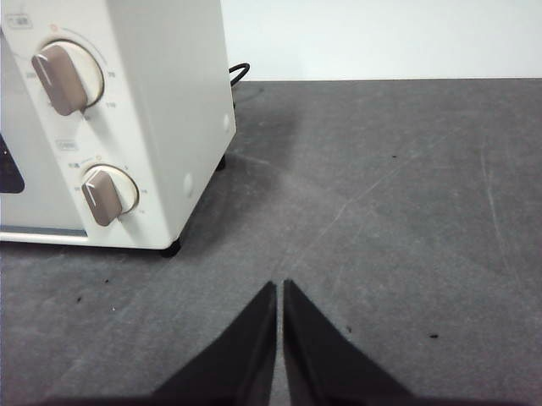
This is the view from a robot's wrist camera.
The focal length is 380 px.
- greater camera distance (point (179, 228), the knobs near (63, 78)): point (179, 228)
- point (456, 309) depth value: 25.8 cm
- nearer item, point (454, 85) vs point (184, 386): point (184, 386)
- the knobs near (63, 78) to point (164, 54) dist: 7.2 cm
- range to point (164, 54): 25.0 cm
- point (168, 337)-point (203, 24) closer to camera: point (168, 337)
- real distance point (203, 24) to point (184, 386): 31.5 cm
